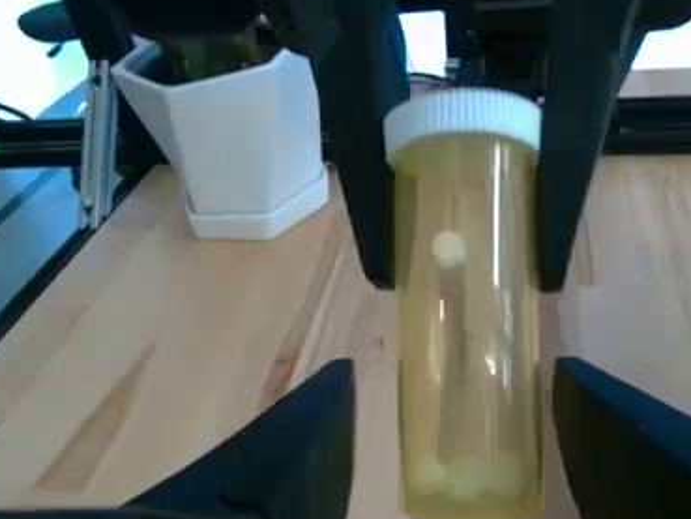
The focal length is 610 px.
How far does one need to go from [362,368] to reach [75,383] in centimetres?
18.8

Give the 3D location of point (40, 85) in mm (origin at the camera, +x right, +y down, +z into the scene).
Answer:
(-1259, -722, 2669)

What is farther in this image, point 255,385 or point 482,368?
point 255,385

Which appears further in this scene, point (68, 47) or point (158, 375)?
point (68, 47)

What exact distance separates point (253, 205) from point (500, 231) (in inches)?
15.79

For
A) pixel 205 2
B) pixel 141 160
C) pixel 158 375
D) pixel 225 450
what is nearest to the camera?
pixel 225 450

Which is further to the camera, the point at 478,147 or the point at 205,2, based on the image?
the point at 205,2

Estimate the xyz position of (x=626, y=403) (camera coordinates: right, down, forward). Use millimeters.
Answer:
(39, 20, 80)

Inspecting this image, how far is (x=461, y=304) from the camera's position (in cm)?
9.7

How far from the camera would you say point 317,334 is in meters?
0.405

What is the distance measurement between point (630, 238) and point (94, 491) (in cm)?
38.2

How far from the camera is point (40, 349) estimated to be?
44.2cm

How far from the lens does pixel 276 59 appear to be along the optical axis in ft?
1.392

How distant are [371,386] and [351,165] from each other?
0.259m

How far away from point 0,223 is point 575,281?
2.452 m

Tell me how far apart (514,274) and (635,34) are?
5.0 cm

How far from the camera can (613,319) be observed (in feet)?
1.207

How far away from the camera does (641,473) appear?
0.071m

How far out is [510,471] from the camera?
9.0 cm

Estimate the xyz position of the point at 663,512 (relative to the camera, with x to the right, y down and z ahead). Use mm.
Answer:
(37, 29, 66)

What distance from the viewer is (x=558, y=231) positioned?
0.346 feet

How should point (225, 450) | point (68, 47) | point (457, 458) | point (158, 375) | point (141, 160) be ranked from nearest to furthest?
1. point (225, 450)
2. point (457, 458)
3. point (158, 375)
4. point (141, 160)
5. point (68, 47)

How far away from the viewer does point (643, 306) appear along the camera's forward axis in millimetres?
371
